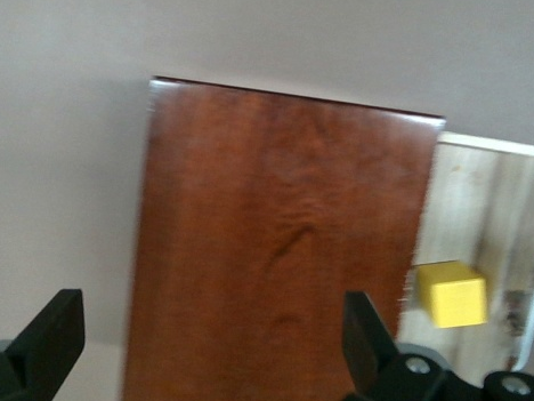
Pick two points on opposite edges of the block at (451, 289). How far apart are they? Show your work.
True size ≈ 7.1 cm
Edges: (451, 261), (451, 327)
Apparent size = 327 - 261 = 66 px
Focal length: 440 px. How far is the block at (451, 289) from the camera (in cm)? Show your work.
Depth = focal length * true size / apparent size = 440 * 7.1 / 66 = 47.3 cm
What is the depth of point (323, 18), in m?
0.581
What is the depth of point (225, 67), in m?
0.596
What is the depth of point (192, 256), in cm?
41.1
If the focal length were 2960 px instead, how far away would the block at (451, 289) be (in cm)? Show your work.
Depth = focal length * true size / apparent size = 2960 * 7.1 / 66 = 318.4 cm
